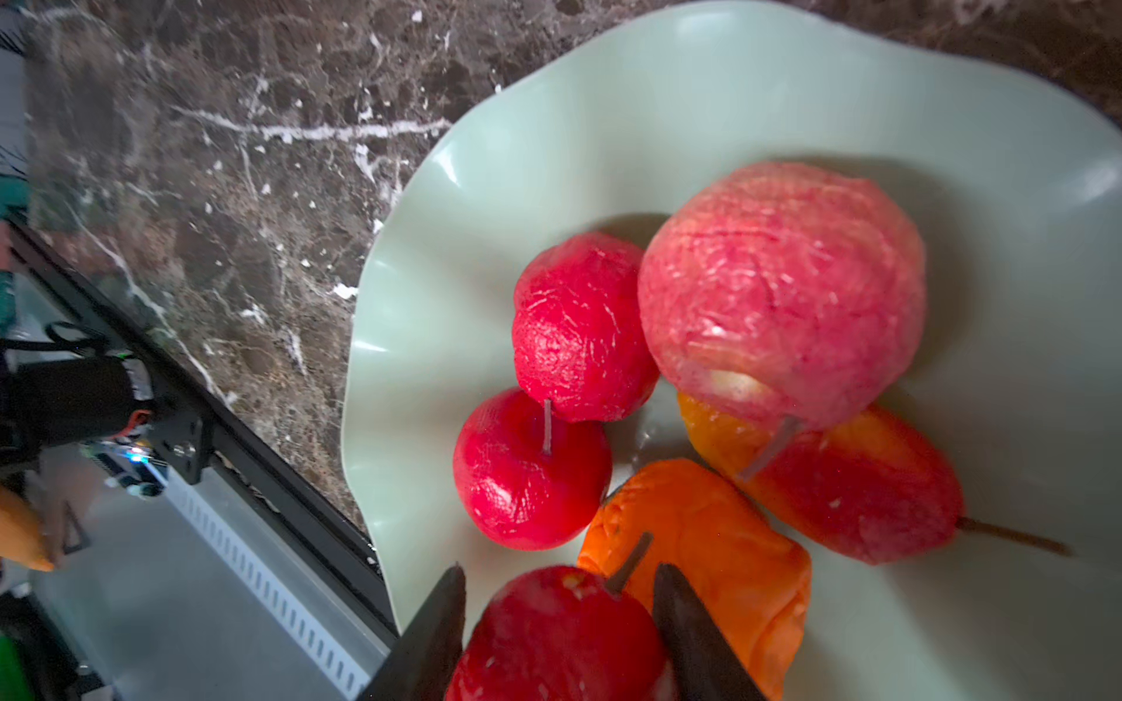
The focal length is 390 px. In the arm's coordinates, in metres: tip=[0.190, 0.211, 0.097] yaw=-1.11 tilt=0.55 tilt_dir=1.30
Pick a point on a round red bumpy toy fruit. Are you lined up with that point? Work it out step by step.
Round red bumpy toy fruit: at (586, 366)
Going straight down, the gripper lands at: (557, 583)
Gap right in the picture: about -0.004 m
Gap up in the picture: about 0.046 m
Picture right, in the arm's axes = (cos(yaw), sin(yaw)) = (cos(-1.11), sin(-1.11)) = (0.445, -0.896)
Picture up, in the arm's axes = (-sin(yaw), cos(yaw)) = (0.896, 0.445)
Move = gap right * picture right + gap up * picture up = -0.004 * (0.445, -0.896) + 0.046 * (0.896, 0.445) = (0.039, 0.024) m
Goal = tip + move = (0.190, 0.211) + (0.039, 0.024) = (0.229, 0.235) m
Distance to move = sqrt(0.039^2 + 0.024^2) = 0.046 m
Lined up (within 0.02 m)? 0.046 >= 0.02, so no
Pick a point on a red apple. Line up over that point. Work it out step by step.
Red apple: at (785, 290)
Going straight down, the gripper lands at: (557, 583)
Gap right in the picture: about 0.044 m
Gap up in the picture: about 0.064 m
Picture right, in the arm's axes = (cos(yaw), sin(yaw)) = (cos(-1.11), sin(-1.11)) = (0.445, -0.896)
Picture up, in the arm's axes = (-sin(yaw), cos(yaw)) = (0.896, 0.445)
Move = gap right * picture right + gap up * picture up = 0.044 * (0.445, -0.896) + 0.064 * (0.896, 0.445) = (0.077, -0.011) m
Goal = tip + move = (0.190, 0.211) + (0.077, -0.011) = (0.267, 0.200) m
Distance to move = sqrt(0.077^2 + (-0.011)^2) = 0.078 m
Lined up already (within 0.02 m)? 0.078 >= 0.02, so no
